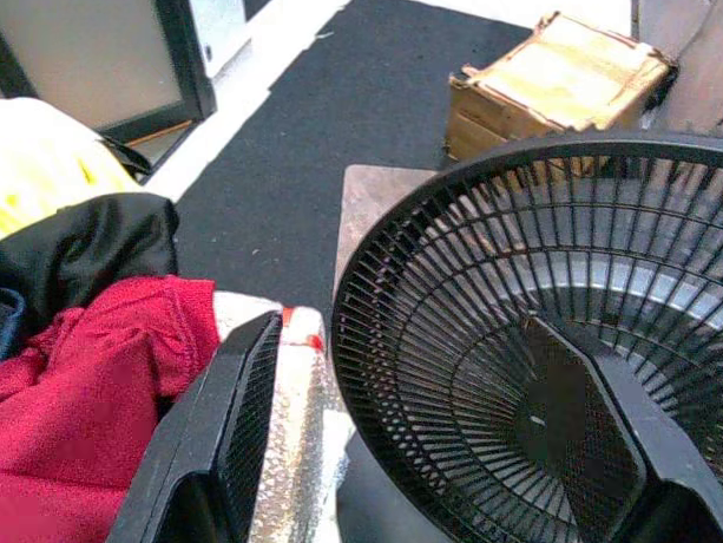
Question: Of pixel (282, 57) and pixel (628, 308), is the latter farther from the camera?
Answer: Nope

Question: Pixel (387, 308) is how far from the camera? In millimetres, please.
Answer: 289mm or so.

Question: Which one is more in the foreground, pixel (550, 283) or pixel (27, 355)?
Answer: Pixel (27, 355) is nearer.

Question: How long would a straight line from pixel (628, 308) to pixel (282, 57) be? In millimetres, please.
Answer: Best guess: 1091mm.

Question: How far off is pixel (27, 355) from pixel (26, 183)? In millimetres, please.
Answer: Around 94mm.

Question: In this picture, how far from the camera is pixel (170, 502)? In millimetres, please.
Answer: Its depth is about 65mm.

